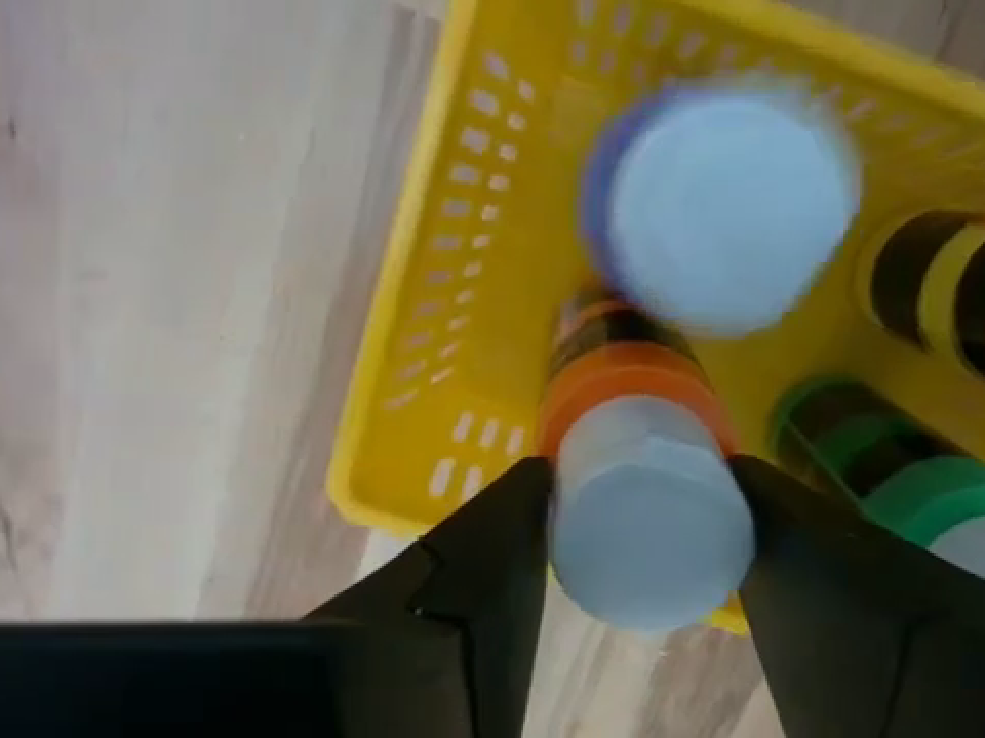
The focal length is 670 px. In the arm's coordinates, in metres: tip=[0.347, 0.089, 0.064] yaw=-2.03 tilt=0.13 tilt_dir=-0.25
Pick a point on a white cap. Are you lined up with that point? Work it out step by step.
White cap: pixel (651, 534)
Where the gripper would land: (646, 491)
Offset right in the image ≈ -0.001 m
Offset up in the image ≈ 0.004 m
Image right, in the arm's axes = (cos(yaw), sin(yaw)) = (cos(-2.03), sin(-2.03)) = (-0.443, -0.896)
Image up, in the arm's axes = (-sin(yaw), cos(yaw)) = (0.896, -0.443)
Move = offset right × image right + offset up × image up = -0.001 × (-0.443, -0.896) + 0.004 × (0.896, -0.443) = (0.004, -0.001) m
New position = tip + move = (0.347, 0.089) + (0.004, -0.001) = (0.351, 0.088) m
Length of the move = √(0.004² + (-0.001)²) = 0.004 m
Lined up (within 0.02 m)? 0.004 < 0.02, so yes
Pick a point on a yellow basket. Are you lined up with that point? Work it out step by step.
Yellow basket: pixel (546, 64)
Where the gripper would land: (646, 491)
Offset right in the image ≈ -0.021 m
Offset up in the image ≈ 0.078 m
Image right, in the arm's axes = (cos(yaw), sin(yaw)) = (cos(-2.03), sin(-2.03)) = (-0.443, -0.896)
Image up, in the arm's axes = (-sin(yaw), cos(yaw)) = (0.896, -0.443)
Move = offset right × image right + offset up × image up = -0.021 × (-0.443, -0.896) + 0.078 × (0.896, -0.443) = (0.079, -0.016) m
New position = tip + move = (0.347, 0.089) + (0.079, -0.016) = (0.426, 0.073) m
Length of the move = √(0.079² + (-0.016)²) = 0.081 m
Lined up (within 0.02 m)? 0.081 ≥ 0.02, so no
